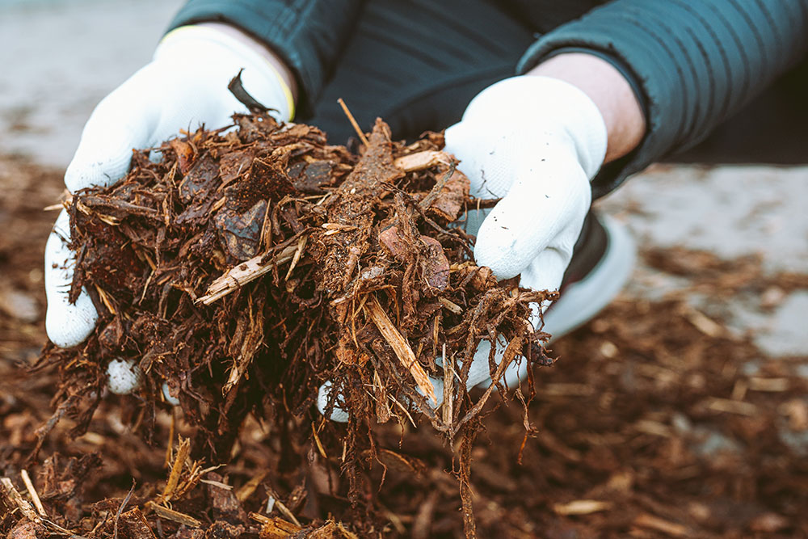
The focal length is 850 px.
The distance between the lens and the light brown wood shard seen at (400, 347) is 0.460 metres.
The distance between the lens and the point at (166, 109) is 0.596 metres.
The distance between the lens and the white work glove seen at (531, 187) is 0.508 metres.
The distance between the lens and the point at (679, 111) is 0.594 metres.
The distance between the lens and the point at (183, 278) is 0.495 metres.
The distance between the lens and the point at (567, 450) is 0.754 metres.
